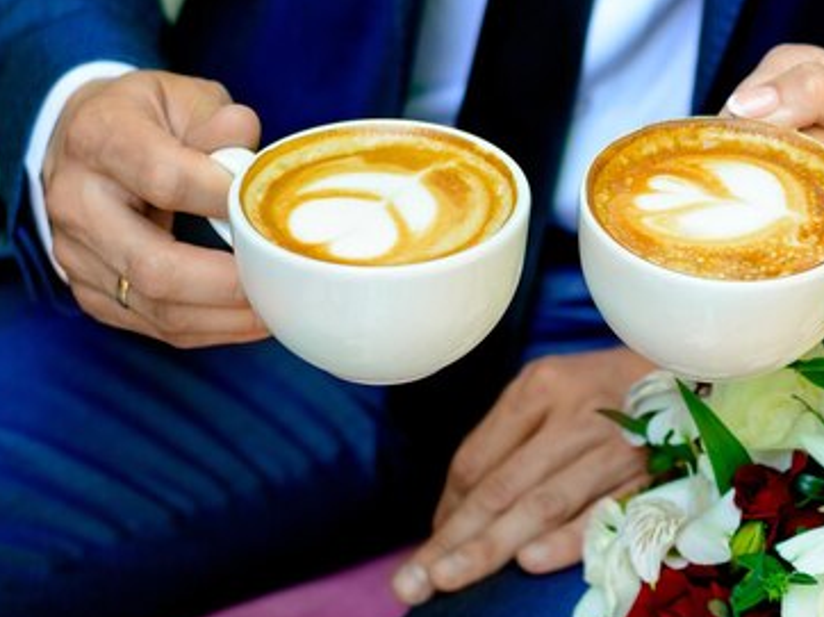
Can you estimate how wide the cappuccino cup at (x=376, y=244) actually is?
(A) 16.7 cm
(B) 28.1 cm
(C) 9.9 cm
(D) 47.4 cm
C
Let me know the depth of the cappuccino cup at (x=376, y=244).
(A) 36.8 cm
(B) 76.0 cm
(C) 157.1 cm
B
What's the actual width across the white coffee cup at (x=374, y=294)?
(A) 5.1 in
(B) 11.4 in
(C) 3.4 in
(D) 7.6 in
C
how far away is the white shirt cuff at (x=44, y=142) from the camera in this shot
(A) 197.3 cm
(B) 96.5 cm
B
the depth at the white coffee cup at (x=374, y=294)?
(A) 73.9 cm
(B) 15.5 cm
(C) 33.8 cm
A
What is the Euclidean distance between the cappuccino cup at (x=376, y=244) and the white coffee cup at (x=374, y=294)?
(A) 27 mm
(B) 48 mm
A
